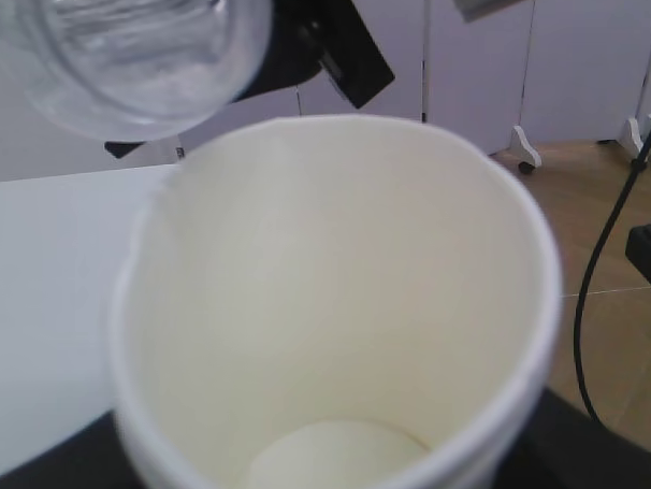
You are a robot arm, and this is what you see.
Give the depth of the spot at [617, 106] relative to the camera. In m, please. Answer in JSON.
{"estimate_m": 2.01}

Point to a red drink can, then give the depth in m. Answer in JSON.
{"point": null, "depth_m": null}

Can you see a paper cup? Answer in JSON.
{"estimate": true}

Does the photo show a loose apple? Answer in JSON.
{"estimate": false}

